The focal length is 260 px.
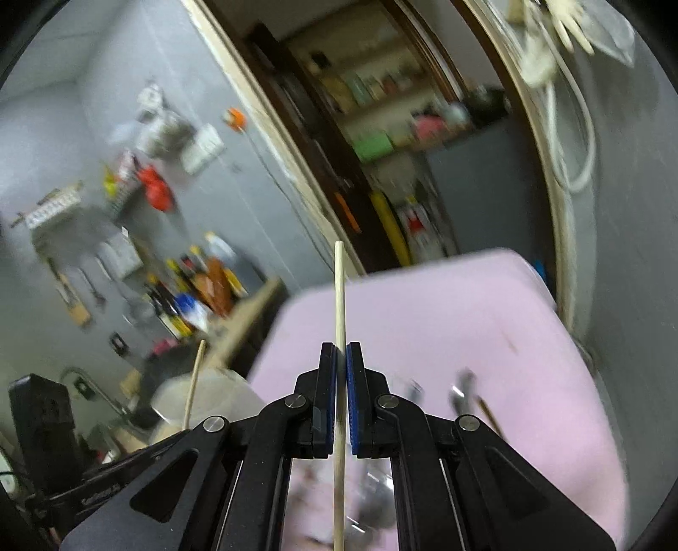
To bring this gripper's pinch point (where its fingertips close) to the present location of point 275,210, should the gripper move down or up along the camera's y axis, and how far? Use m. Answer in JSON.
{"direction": "up", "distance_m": 0.257}

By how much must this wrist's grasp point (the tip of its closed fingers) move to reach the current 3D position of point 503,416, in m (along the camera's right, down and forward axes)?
(0.154, 0.088, 0.053)

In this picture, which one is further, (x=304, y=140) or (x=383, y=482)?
(x=304, y=140)

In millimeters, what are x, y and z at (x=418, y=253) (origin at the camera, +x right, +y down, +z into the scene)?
(545, -199, 1676)

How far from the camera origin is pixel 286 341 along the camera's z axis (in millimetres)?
479

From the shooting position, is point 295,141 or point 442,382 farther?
point 295,141

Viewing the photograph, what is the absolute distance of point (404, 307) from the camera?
15.59 inches

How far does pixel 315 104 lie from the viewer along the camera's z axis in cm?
125.3

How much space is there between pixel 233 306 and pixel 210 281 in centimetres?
11.3

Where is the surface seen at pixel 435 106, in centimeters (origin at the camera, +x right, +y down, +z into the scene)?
(69.6, -124.3, 142.6)

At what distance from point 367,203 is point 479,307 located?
49.31 inches

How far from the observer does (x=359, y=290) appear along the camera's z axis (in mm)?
510

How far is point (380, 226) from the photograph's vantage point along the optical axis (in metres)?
1.483

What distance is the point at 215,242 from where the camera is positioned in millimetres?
772

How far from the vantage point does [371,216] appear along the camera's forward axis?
144.3 cm

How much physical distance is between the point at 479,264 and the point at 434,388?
0.235m

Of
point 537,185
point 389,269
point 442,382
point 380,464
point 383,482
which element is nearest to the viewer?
point 383,482

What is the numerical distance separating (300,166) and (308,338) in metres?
0.492

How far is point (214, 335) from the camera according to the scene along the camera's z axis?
73.3cm

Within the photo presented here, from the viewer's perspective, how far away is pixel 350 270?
824mm

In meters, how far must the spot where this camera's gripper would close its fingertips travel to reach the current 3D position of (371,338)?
0.259

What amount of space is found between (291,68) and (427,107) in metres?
0.977

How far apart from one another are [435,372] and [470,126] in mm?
1002

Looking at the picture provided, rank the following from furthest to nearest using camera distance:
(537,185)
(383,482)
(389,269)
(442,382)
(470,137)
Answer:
(389,269) → (470,137) → (537,185) → (442,382) → (383,482)

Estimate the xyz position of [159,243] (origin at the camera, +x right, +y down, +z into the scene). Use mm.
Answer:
(-750, -166, 915)

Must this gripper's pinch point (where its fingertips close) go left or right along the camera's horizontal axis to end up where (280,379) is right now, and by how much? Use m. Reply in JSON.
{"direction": "left", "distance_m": 0.092}

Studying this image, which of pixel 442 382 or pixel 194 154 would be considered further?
pixel 194 154
